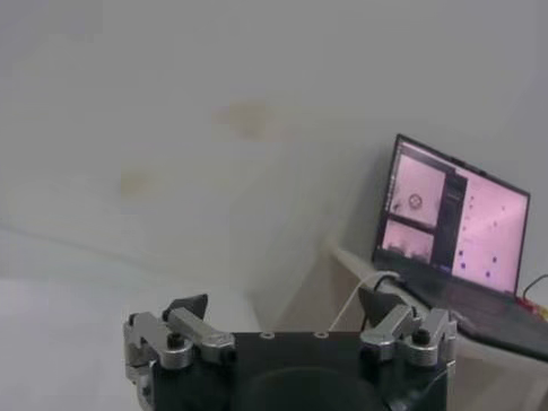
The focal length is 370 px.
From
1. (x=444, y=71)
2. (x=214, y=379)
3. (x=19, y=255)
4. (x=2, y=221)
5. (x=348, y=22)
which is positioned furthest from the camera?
(x=444, y=71)

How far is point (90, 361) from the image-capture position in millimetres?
379

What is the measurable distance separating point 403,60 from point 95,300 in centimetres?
68.1

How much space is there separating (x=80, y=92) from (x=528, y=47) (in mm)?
879

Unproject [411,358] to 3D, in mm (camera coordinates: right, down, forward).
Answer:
(56, 62, 150)

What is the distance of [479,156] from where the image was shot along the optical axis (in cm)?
80.9

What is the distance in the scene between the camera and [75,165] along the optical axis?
629 millimetres

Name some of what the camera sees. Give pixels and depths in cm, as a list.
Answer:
- laptop [457, 219]: 74.0 cm

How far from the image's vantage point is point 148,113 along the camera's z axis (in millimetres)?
643

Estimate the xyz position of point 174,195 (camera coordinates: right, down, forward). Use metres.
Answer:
(-0.182, -0.017, 0.677)

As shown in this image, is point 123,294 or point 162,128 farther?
point 162,128

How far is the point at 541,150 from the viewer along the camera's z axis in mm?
841

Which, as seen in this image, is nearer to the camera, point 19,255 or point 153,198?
point 19,255

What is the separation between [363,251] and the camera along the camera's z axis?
786 millimetres

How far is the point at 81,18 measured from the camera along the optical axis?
0.601 meters

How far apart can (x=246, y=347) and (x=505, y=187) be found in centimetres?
82.0

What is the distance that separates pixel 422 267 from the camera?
2.273 feet

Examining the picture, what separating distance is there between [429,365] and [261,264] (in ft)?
1.962
